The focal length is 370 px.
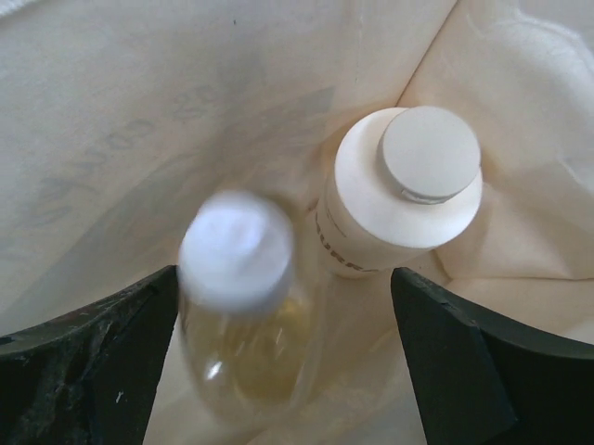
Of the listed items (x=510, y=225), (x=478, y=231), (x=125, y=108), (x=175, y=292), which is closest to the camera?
(x=125, y=108)

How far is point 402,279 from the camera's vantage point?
5.44 inches

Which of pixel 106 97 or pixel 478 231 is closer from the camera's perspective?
pixel 106 97

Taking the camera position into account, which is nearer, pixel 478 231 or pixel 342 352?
pixel 478 231

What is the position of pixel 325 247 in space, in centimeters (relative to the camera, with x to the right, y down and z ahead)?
(1.8, 1.4, 23.5)

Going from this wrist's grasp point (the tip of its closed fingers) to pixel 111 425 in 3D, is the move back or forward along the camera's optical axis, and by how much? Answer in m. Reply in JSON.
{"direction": "back", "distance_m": 0.053}

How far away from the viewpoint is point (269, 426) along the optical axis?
0.25m

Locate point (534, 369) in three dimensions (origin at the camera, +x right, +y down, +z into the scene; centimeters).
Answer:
(4.1, 2.5, 6.2)

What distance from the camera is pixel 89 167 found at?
10.9 centimetres

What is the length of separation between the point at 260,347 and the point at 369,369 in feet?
0.27

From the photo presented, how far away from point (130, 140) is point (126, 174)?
0.049 ft

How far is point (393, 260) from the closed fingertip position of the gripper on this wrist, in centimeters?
6.3

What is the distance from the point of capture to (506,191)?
0.17 metres

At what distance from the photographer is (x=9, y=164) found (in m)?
0.09

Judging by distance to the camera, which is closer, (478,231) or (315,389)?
(478,231)

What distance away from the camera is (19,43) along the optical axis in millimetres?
72

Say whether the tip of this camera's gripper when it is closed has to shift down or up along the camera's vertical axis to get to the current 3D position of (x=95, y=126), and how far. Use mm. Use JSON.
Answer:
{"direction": "up", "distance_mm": 47}

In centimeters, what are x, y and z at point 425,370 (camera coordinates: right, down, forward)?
(4.1, 4.6, 11.4)

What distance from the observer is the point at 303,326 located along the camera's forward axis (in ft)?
0.88

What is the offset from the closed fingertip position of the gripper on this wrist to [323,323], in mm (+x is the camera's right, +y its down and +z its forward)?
(23, 52, 120)

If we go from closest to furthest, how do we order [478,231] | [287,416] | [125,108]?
[125,108] → [478,231] → [287,416]

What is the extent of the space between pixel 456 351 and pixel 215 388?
8.05 inches

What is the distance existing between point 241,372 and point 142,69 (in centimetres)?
21.7

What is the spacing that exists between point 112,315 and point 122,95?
0.06m

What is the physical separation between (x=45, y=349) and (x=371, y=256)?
0.472 ft

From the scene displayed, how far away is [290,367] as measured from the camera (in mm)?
259

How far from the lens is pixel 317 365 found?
261mm
